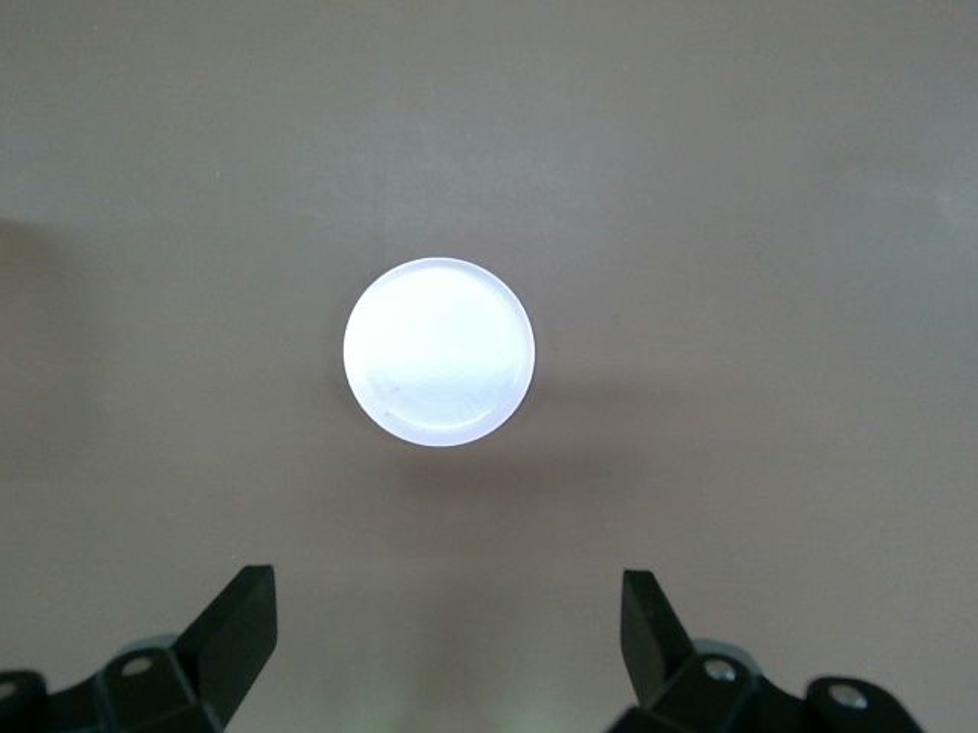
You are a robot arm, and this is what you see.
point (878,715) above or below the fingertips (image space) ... below
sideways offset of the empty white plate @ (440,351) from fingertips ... left 37 millimeters
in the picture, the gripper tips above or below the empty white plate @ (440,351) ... below
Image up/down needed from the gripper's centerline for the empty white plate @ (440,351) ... up
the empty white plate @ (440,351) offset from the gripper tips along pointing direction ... 433 millimeters
